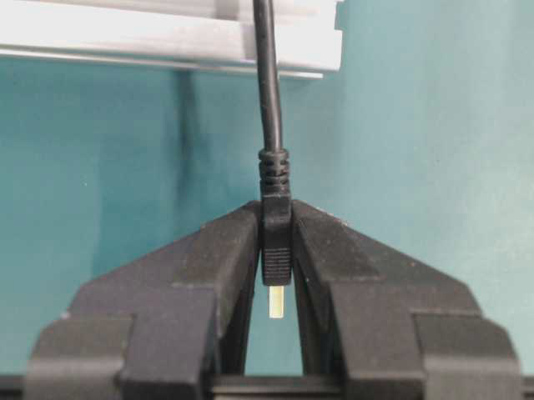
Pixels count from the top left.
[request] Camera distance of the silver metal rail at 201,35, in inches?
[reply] 5.6 inches
